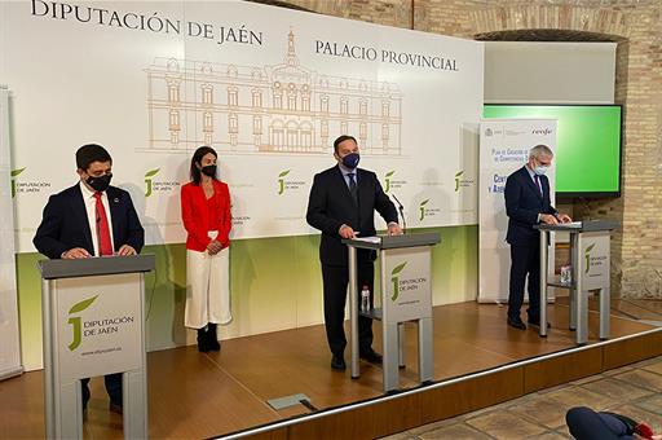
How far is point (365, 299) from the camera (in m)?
3.73
